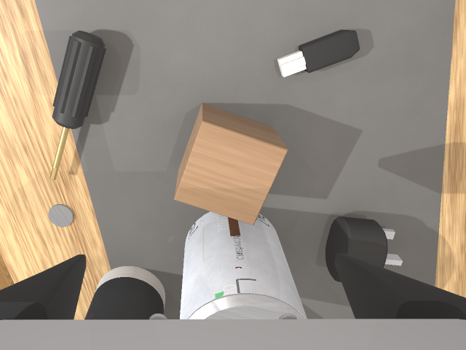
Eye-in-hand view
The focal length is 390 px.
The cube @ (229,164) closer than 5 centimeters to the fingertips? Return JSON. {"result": false}
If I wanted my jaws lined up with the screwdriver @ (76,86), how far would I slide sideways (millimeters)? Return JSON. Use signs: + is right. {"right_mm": -79}
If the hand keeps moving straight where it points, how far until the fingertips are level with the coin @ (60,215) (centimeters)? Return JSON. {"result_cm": 14.5}
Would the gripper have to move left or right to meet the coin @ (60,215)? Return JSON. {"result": "left"}
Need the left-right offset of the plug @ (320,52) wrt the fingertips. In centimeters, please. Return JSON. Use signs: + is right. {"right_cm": 7.5}
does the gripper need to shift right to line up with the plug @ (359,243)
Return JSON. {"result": true}
